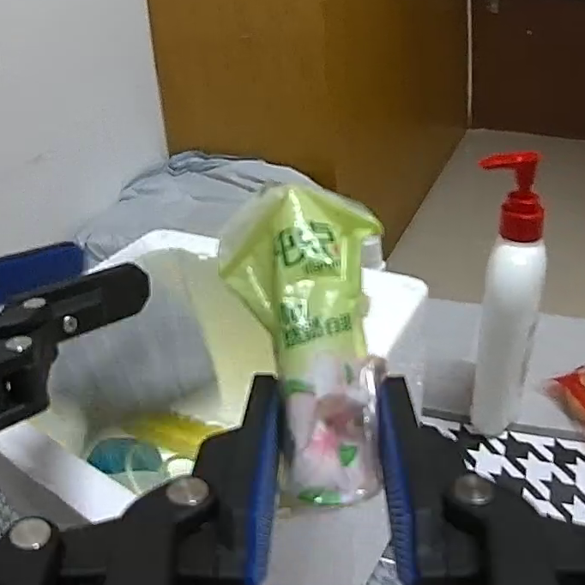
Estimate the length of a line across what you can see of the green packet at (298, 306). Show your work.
True size ≈ 6.8 cm
Edges: (297, 499), (300, 187)
Size in pixels = √((300 − 297)² + (499 − 187)²) = 312 px
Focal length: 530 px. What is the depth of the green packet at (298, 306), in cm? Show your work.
Distance = focal length × true size ÷ size in pixels = 530 × 6.8 ÷ 312 = 11.6 cm
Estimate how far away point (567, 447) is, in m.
0.335
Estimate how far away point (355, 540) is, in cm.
21.7
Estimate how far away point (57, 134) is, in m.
1.227
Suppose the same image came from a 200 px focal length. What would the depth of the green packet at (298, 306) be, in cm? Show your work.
Distance = focal length × true size ÷ size in pixels = 200 × 6.8 ÷ 312 = 4.4 cm
